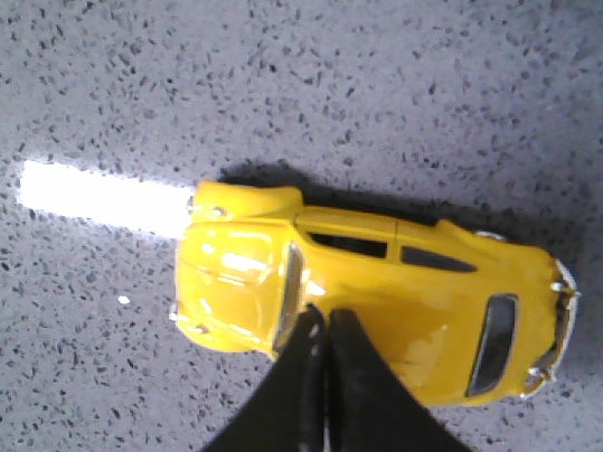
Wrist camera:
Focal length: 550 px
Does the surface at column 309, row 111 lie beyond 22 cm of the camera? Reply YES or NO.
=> NO
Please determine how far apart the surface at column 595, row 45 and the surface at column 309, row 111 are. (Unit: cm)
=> about 7.9 cm
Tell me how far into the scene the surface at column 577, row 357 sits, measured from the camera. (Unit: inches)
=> about 6.3 in
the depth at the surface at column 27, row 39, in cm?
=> about 16.7 cm
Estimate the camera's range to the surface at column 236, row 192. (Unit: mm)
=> about 143 mm
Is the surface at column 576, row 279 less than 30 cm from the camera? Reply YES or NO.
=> YES
